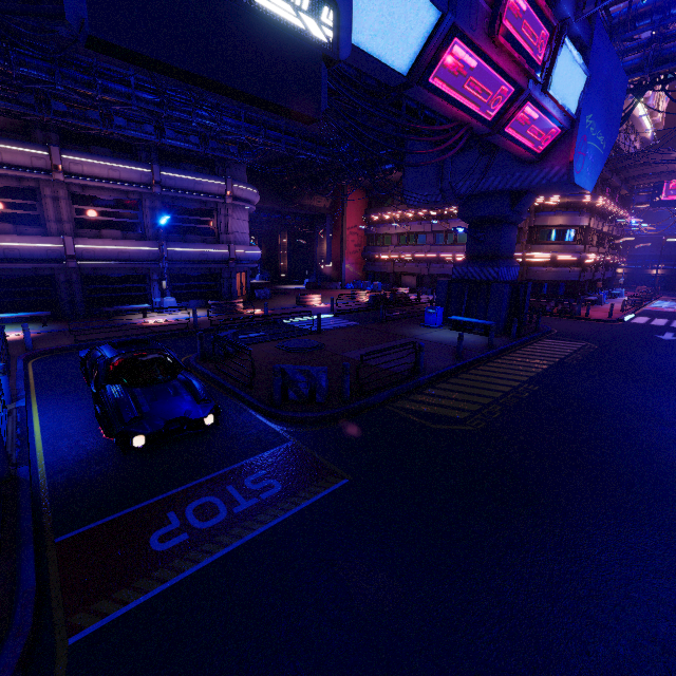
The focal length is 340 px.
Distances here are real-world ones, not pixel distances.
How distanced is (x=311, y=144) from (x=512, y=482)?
2108 cm

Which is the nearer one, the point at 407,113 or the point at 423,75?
the point at 423,75

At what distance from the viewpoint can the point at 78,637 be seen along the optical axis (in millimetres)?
3643

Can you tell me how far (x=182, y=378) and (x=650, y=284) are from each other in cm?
7622

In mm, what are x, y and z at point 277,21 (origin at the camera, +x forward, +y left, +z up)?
(3820, 686, 3576)

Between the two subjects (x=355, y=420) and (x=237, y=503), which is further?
(x=355, y=420)

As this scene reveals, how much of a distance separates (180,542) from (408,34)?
36.5ft

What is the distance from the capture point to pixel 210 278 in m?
26.2

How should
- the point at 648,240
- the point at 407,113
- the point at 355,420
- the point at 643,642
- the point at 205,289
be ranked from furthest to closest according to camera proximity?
the point at 648,240 > the point at 205,289 > the point at 407,113 > the point at 355,420 > the point at 643,642

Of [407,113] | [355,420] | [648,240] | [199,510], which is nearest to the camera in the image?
[199,510]

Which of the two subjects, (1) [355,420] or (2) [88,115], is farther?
(2) [88,115]

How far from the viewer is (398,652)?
3566 mm

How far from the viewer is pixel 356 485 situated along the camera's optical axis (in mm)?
6180

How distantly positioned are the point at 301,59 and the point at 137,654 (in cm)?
684

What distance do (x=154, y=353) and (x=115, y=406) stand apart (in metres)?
1.94

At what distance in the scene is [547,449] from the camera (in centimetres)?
750

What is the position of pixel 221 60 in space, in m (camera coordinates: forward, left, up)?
(3.47, 1.20, 2.84)

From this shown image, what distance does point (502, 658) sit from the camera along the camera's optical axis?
3527 mm

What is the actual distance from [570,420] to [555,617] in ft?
20.3

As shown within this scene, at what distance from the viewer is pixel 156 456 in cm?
693

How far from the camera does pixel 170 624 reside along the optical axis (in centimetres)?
379

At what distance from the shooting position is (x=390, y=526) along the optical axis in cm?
524

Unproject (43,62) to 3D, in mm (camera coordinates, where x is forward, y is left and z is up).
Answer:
(12469, 10852, 10150)
